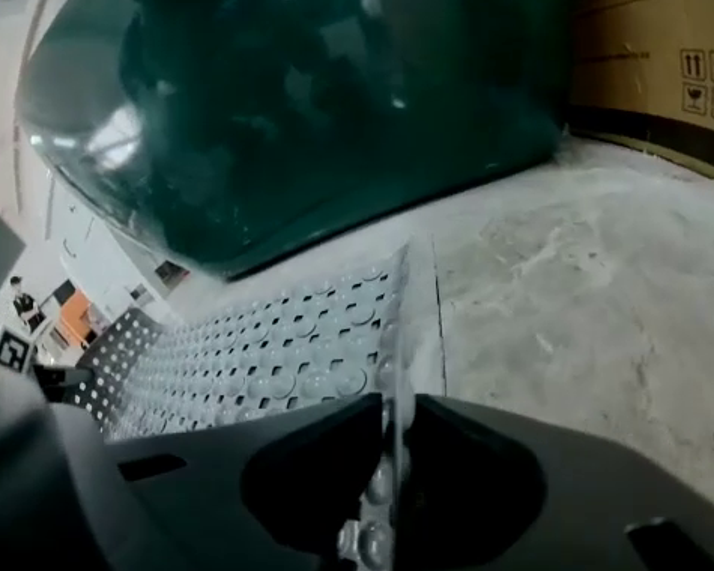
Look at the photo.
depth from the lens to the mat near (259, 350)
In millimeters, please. Approximately 195 millimeters.
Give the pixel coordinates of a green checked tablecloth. No green checked tablecloth in view, so I can't say.
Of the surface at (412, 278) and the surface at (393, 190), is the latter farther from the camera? Yes.
